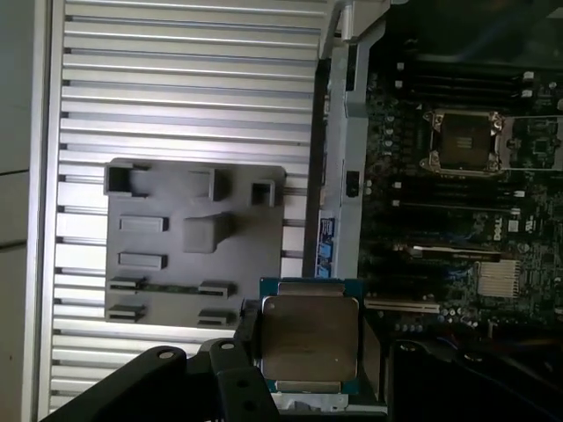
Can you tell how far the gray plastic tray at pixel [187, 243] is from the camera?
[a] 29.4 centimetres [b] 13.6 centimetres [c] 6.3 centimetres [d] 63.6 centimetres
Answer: [a]
